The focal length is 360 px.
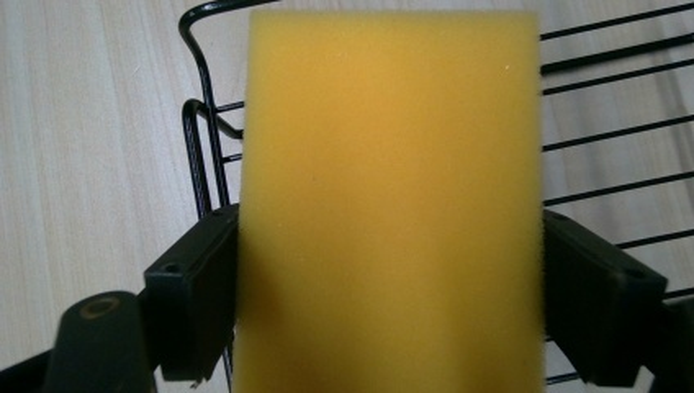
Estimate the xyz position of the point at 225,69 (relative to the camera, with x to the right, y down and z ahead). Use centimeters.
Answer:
(-5.3, -5.5, 15.5)

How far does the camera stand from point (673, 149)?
0.479 ft

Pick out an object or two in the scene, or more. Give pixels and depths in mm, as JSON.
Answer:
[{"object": "sponge", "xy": [393, 164], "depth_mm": 73}]

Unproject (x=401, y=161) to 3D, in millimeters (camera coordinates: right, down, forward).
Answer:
(11, -7, 73)

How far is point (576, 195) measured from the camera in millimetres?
147

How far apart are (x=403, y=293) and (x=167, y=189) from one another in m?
0.12

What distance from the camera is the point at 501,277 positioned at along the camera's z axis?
3.00 inches

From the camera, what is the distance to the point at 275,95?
7.4 cm

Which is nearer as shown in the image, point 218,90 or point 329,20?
point 329,20

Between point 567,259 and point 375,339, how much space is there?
0.04 m

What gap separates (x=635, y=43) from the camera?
0.15m

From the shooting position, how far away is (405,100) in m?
0.07

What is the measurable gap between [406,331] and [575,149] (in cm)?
12.0

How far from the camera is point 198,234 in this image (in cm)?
7.5

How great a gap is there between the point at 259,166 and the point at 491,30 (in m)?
0.06

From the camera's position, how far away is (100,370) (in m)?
0.05

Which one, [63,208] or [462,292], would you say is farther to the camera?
[63,208]
